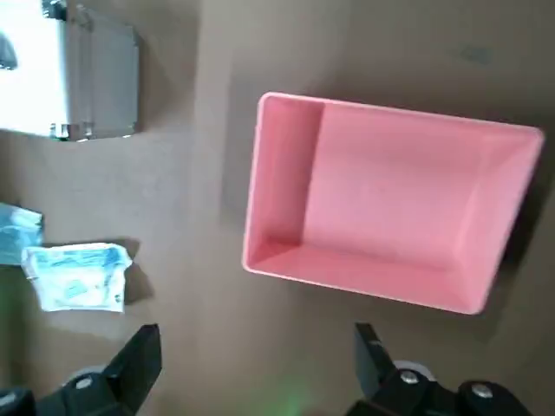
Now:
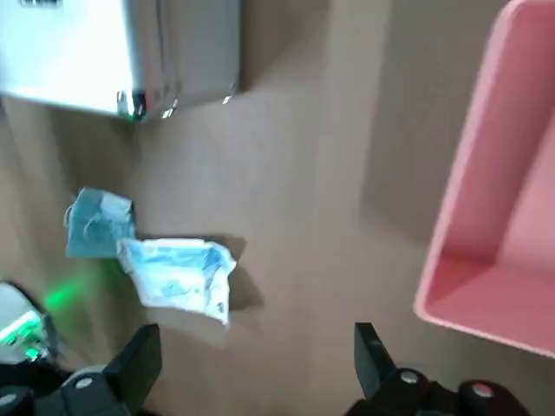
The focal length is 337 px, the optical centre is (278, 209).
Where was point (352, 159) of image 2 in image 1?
[213, 178]
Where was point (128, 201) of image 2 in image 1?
[38, 214]
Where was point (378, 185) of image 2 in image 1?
[230, 196]
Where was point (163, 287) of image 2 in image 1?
[65, 288]
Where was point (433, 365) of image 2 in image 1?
[276, 326]
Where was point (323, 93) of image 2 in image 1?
[192, 135]
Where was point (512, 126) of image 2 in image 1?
[297, 158]
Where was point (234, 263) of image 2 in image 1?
[130, 260]
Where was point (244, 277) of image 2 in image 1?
[138, 273]
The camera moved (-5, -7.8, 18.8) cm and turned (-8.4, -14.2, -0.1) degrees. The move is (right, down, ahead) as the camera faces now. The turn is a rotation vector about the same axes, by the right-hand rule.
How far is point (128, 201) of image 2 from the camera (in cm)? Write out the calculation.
In image 1: (38, 214)
Lens distortion: small
Without the rotation = (38, 214) rotated by (8.4, 14.2, 0.1) degrees = (146, 166)
Shift in y = 166 - 201 = -35 px
Pixels from centre = 166 - 209 = -43 px
Depth = (focal length · move down - pixels from centre · move ahead) / shift = (337 · (-7.8) - (-43) · 18.8) / (-35) = (-2628.6 - (-808.4)) / (-35) = -1820.2 / (-35) = 52.0 cm
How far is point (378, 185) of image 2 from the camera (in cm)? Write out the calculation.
In image 1: (230, 196)
Lens distortion: small
Without the rotation = (230, 196) rotated by (8.4, 14.2, 0.1) degrees = (314, 146)
Shift in x = 314 - 378 = -64 px
Pixels from centre = 314 - 278 = 36 px
Depth = (focal length · move right - pixels from centre · move ahead) / shift = (337 · (-5) - 36 · 18.8) / (-64) = (-1685 - 676.8) / (-64) = -2361.8 / (-64) = 36.9 cm
